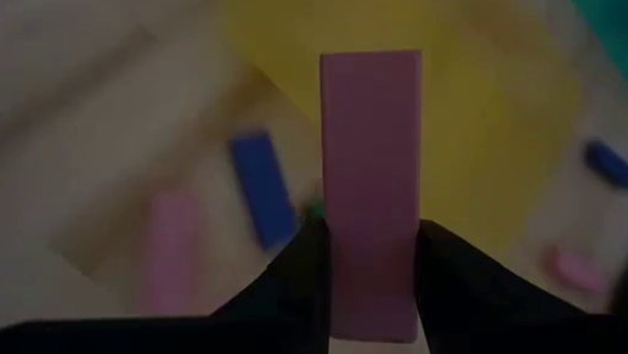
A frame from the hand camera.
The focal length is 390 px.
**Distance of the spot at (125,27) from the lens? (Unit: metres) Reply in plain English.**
From where the picture was taken, the spot at (125,27) is about 0.244 m away.

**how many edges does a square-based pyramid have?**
A square-based pyramid has 8 edges.

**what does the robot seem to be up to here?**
picking up or moving a block

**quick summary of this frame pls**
A dark gripper holds a long pink block upright above a blurry, dimly lit surface with a yellow area and some blue and pink objects scattered around.

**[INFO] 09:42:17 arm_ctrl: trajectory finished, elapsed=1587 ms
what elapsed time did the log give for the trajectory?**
The log gives an elapsed time of 1587 ms.

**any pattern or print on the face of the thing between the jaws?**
No, its face looks plain, with no visible pattern or print.

